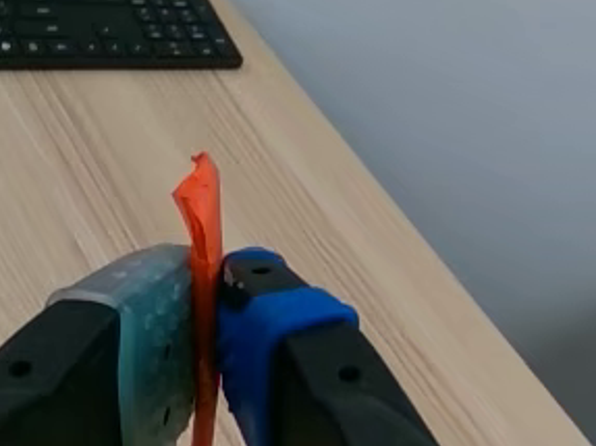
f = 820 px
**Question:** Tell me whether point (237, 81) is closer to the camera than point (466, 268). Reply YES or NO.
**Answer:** YES

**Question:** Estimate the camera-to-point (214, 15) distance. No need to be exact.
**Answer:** About 67 cm

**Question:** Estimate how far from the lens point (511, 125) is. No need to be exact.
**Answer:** About 81 cm

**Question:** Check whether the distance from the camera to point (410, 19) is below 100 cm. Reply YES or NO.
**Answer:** YES

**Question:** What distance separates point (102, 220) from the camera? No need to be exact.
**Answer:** About 48 cm

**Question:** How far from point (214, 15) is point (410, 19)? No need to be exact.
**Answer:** About 19 cm

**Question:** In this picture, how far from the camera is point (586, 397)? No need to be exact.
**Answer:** About 103 cm

